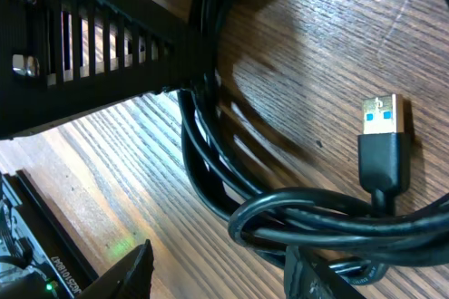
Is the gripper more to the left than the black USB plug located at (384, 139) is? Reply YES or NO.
YES.
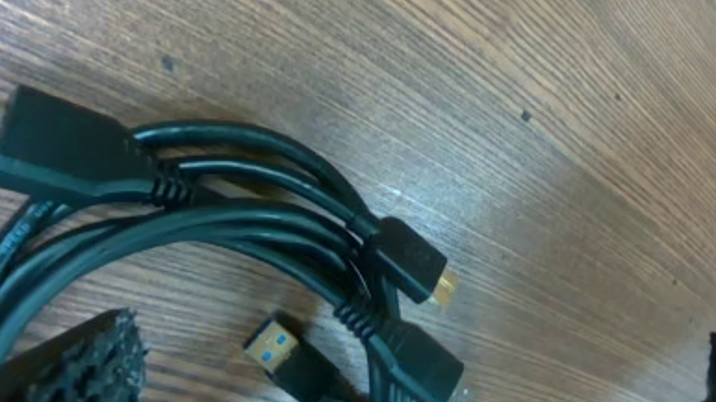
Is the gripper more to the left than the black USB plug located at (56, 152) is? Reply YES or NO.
NO.
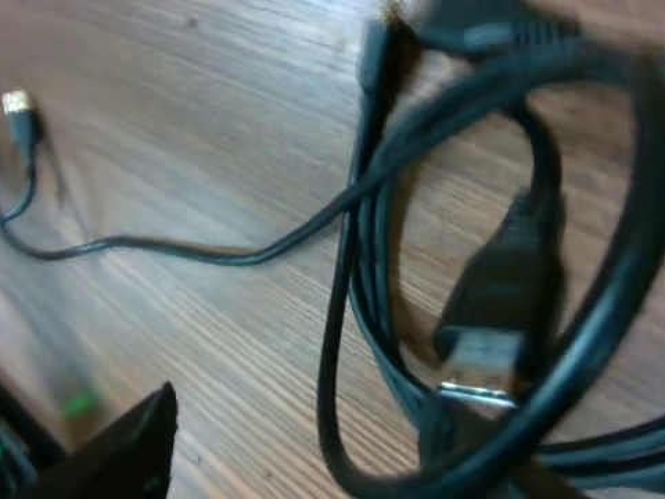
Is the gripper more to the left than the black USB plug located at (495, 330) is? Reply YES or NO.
YES.
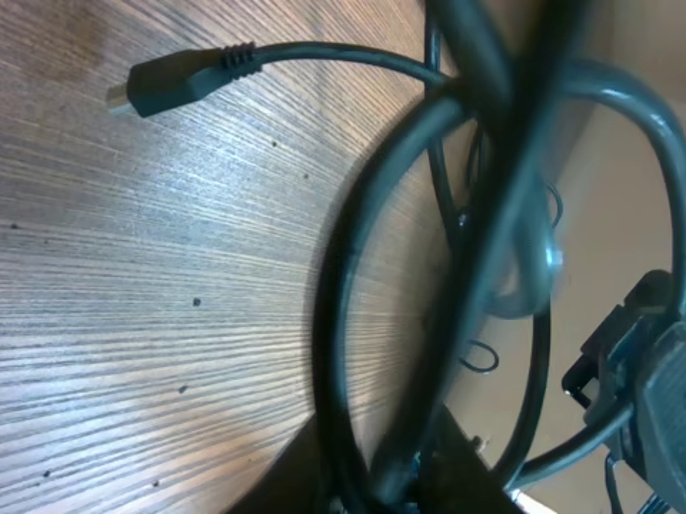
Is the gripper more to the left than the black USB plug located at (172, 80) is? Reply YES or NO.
NO.
